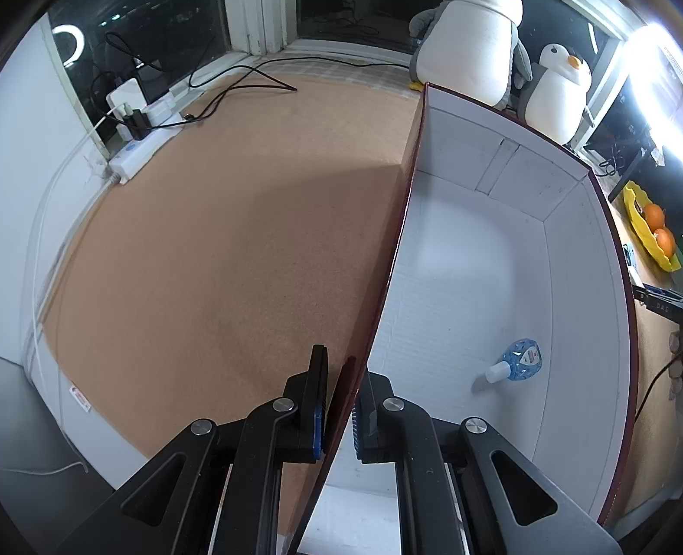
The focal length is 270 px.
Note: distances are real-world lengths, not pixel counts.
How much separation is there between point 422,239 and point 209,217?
0.196m

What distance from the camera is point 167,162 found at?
26.1 cm

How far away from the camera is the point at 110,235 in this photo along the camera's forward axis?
0.214m

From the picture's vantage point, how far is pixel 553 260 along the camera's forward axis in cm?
21.9

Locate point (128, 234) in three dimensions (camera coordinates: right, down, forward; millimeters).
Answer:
(-226, -48, 215)

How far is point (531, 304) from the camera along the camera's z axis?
205mm

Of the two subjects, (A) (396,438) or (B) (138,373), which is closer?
(A) (396,438)

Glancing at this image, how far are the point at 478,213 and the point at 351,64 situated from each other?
400mm

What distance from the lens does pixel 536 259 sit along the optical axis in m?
0.227

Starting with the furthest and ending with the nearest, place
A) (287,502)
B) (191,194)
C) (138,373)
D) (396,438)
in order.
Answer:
(191,194) → (138,373) → (287,502) → (396,438)

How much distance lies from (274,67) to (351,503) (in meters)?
0.631

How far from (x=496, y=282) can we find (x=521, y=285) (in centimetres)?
3.3

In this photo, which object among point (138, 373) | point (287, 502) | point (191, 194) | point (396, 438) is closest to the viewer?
point (396, 438)

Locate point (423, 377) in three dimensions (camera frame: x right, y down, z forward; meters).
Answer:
(0.059, 0.072, 0.176)

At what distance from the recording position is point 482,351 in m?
0.185

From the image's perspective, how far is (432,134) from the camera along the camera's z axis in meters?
0.211

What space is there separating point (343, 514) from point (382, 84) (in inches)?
21.57

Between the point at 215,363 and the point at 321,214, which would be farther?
the point at 321,214

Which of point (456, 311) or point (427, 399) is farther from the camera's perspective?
point (456, 311)

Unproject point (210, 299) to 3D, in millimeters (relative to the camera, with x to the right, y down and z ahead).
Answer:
(-103, 17, 193)

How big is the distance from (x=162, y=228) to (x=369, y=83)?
0.384 meters

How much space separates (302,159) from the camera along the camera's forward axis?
26.2 cm

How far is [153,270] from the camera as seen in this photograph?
0.200 meters
